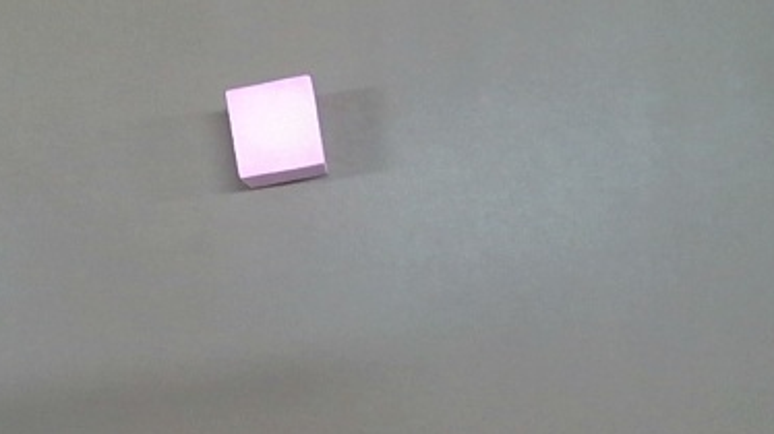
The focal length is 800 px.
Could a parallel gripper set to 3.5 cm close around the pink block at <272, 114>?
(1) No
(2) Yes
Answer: 1
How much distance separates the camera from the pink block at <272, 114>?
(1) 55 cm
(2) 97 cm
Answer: 1
